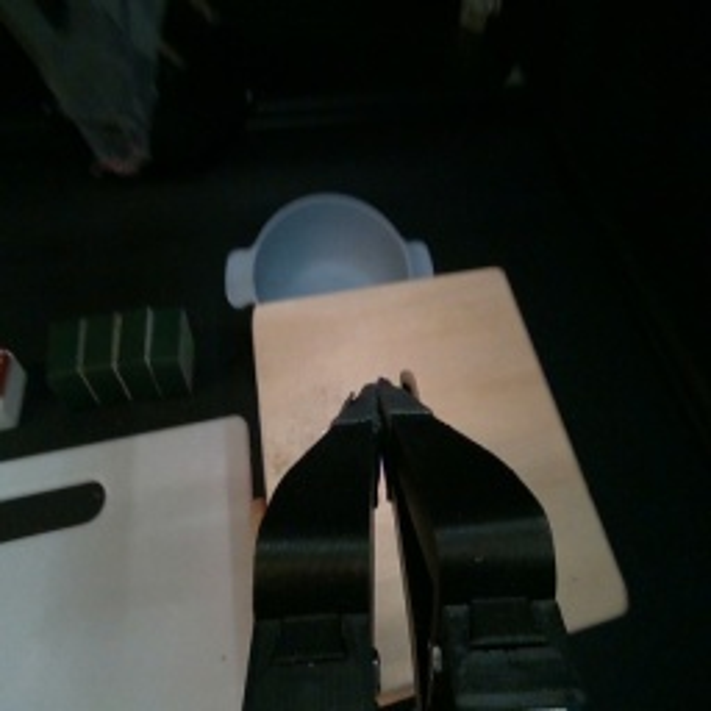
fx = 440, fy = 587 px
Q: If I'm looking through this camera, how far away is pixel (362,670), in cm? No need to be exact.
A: 7
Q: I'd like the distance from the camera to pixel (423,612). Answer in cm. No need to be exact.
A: 10
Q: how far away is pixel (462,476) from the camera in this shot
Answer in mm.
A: 85
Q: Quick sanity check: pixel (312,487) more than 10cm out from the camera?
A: no
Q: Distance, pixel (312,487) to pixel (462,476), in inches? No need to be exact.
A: 1
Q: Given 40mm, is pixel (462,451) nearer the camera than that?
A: no
